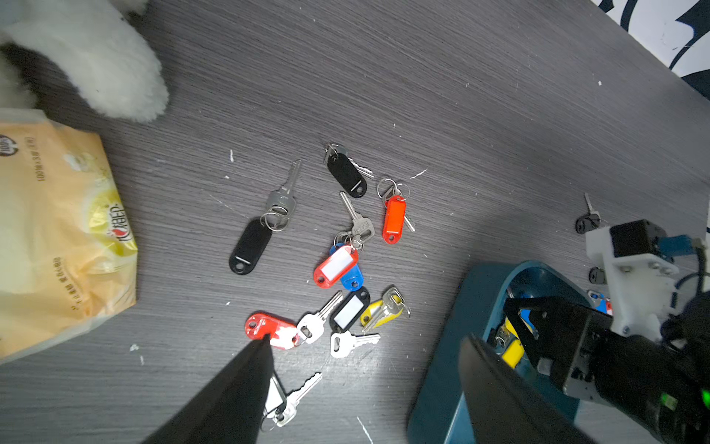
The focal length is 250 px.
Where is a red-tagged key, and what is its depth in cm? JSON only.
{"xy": [341, 261], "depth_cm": 23.7}
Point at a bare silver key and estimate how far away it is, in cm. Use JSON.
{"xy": [297, 395], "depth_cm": 23.4}
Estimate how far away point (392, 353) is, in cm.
26.8
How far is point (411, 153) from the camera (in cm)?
27.5
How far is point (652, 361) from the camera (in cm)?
16.5
